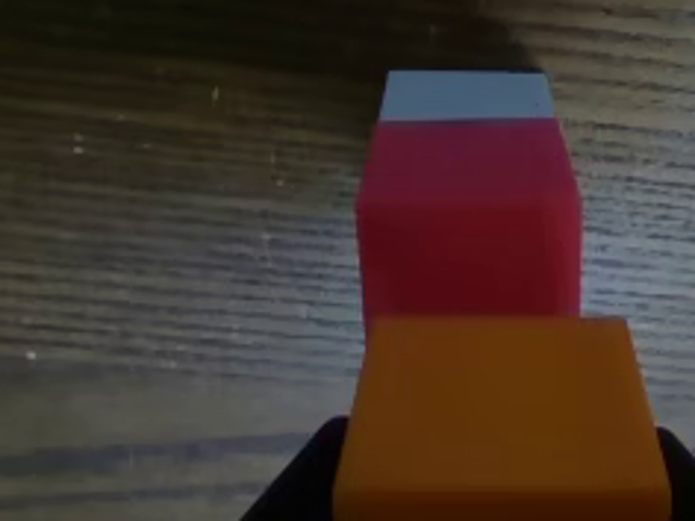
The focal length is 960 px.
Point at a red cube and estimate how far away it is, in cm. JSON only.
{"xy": [469, 222], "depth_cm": 10.9}
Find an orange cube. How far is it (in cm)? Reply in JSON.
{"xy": [505, 463], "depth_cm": 7.9}
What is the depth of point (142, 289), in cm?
16.7
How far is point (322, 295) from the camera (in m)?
0.169
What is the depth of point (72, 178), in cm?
15.9
